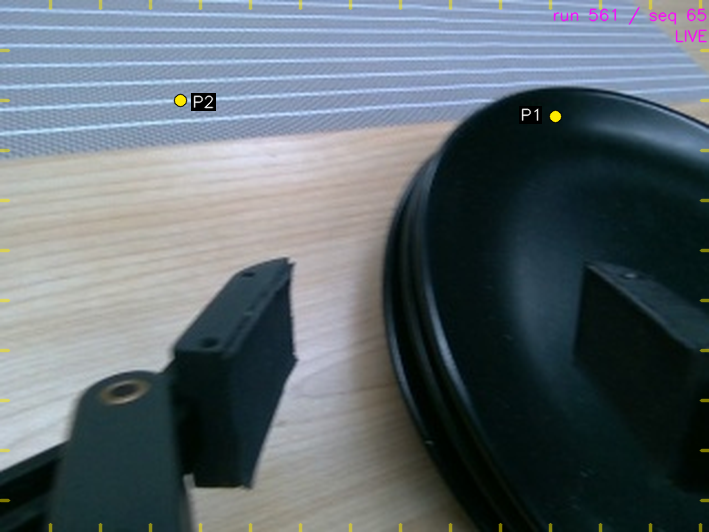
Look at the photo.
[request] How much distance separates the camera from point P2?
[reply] ~21.3 cm
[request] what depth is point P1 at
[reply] ~19.6 cm
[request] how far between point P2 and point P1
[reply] ~16.0 cm
